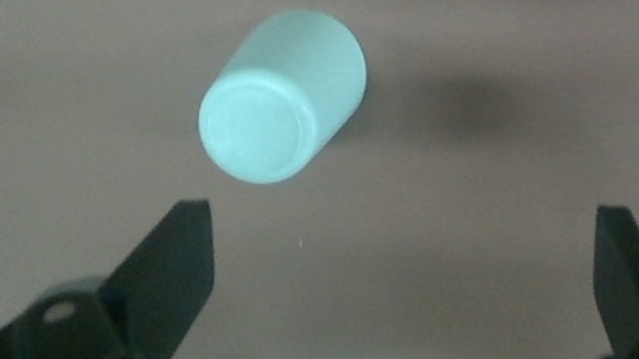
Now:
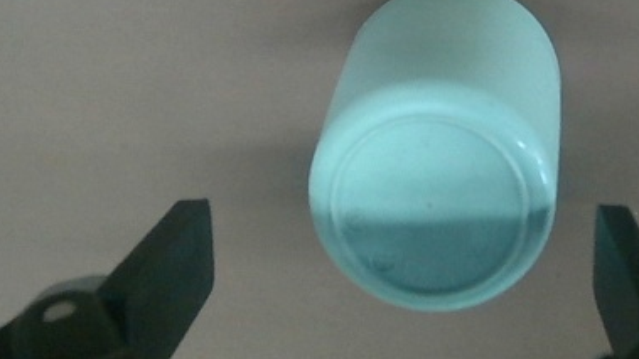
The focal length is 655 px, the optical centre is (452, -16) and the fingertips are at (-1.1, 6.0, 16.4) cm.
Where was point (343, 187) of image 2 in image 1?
[214, 115]
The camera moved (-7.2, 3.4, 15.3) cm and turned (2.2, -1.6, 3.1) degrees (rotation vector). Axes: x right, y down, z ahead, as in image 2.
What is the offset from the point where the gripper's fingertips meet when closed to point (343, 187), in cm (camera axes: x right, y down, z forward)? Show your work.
In image 1: (214, 115)
Lens distortion: small
With the camera's turn undone = (214, 115) rotated by (-2.2, 1.6, -3.1) degrees = (241, 152)
Disparity in x = 241 - 343 = -102 px
Pixels from centre = 241 - 452 = -211 px
Depth = (focal length · move right - pixels from centre · move ahead) / disparity = (655 · (-7.2) - (-211) · 15.3) / (-102) = (-4716 - (-3228.3)) / (-102) = -1487.7 / (-102) = 14.6 cm
Right of the camera = (x - centre x) · depth / focal length = (343 - 452) · 14.6 / 655 = -2.4 cm
Down from the camera = (y - centre y) · depth / focal length = (187 - (-16)) · 14.6 / 655 = 4.5 cm
Offset = (right, down, depth) - fingertips = (-2.4, 4.5, 14.6) - (-1.1, 6.0, 16.4) = (-1.3, -1.5, -1.8) cm
Between the fingers? maybe
